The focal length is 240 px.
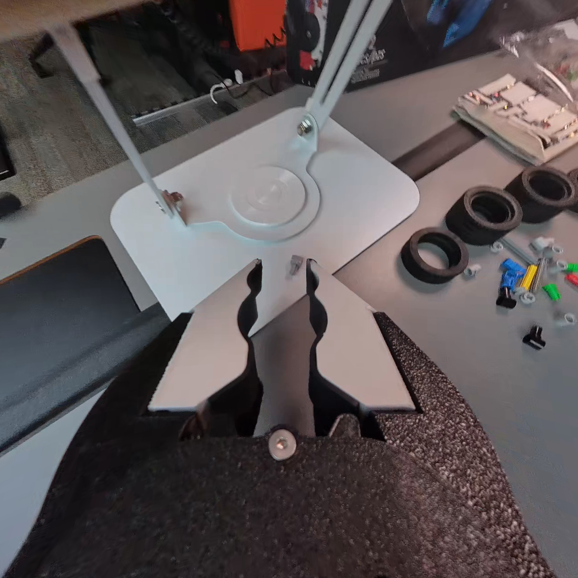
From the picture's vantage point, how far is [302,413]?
5.82 inches

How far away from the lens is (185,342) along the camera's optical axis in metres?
0.082

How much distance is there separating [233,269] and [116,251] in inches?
3.78

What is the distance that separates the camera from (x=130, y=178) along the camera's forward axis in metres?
0.219

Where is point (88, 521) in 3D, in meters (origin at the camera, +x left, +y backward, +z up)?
(0.035, -0.042, -0.040)

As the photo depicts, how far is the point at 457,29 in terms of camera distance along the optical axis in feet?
0.831

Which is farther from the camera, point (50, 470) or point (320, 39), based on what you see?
point (320, 39)

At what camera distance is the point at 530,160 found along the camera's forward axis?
22.2 centimetres

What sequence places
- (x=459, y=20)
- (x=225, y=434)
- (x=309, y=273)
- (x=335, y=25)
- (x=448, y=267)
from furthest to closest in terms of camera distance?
(x=459, y=20)
(x=335, y=25)
(x=448, y=267)
(x=309, y=273)
(x=225, y=434)

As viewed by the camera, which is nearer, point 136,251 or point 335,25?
point 136,251

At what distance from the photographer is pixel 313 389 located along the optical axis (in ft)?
0.259

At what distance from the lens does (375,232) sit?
0.637 feet

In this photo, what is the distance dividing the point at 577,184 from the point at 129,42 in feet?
7.781

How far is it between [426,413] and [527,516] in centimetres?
14.5

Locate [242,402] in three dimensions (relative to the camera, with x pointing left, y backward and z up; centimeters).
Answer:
(1.4, -7.2, -3.4)

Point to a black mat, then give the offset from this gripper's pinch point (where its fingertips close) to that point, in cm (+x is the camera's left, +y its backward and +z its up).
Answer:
[47,296], offset (17.5, -2.3, -2.0)

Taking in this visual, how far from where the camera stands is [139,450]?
2.13 inches

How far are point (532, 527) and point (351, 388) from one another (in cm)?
15.9
